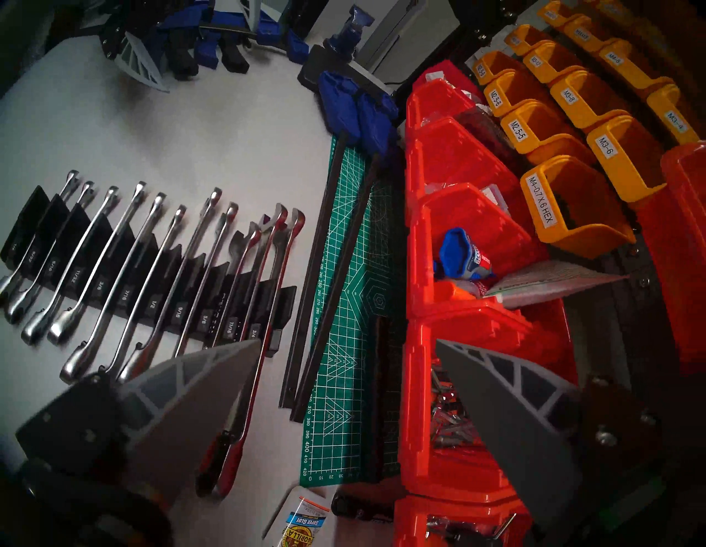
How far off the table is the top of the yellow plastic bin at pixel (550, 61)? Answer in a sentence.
Measured up from the table, the highest point of the yellow plastic bin at pixel (550, 61) is at 30.4 cm.
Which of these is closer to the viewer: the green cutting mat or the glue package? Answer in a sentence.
In the comparison between the green cutting mat and the glue package, the closer to the camera is the glue package.
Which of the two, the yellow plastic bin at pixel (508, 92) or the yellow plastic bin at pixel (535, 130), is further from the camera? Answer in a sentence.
Comparing how far the yellow plastic bin at pixel (508, 92) and the yellow plastic bin at pixel (535, 130) are from the camera, the farther is the yellow plastic bin at pixel (508, 92).
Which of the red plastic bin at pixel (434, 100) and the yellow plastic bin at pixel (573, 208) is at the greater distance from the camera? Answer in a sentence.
Depth comparison of the red plastic bin at pixel (434, 100) and the yellow plastic bin at pixel (573, 208): the farther is the red plastic bin.
